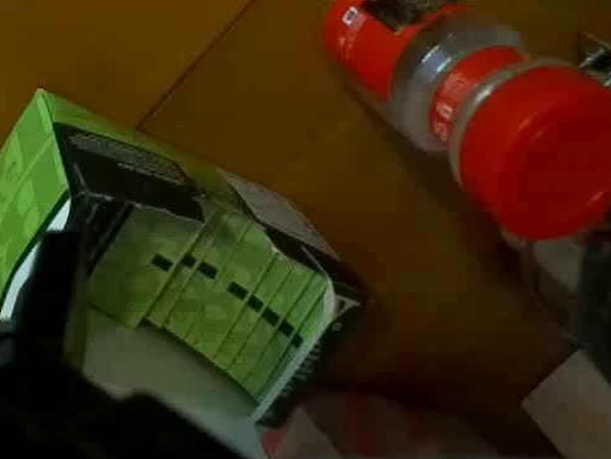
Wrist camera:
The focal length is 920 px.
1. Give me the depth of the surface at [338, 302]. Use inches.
14.2in
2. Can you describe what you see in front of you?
I see an open green and black box with a row of flat green packets inside, lying on a brown surface. Near the top right is a clear container with a red lid and red labelling. Dark, blurry parts that look like my gripper show at the lower left, and a few partly hidden items sit along the bottom and right edges.
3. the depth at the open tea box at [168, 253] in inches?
14.6in
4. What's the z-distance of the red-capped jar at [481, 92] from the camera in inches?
11.9in
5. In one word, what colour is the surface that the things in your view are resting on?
Brown
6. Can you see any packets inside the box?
Yes, several green ones.
